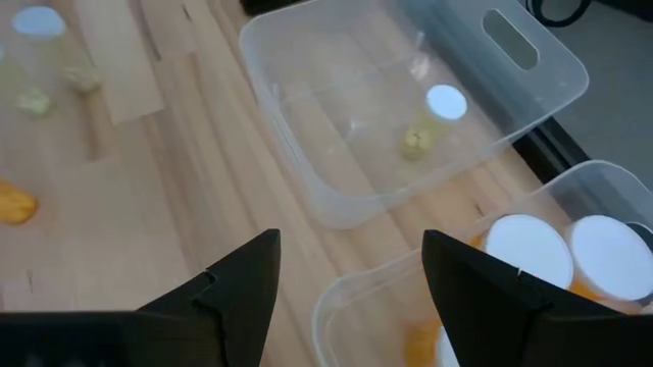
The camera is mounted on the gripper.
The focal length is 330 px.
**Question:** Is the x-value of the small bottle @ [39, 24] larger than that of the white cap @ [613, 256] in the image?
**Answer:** no

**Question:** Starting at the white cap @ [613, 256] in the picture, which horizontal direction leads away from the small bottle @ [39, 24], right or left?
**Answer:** right

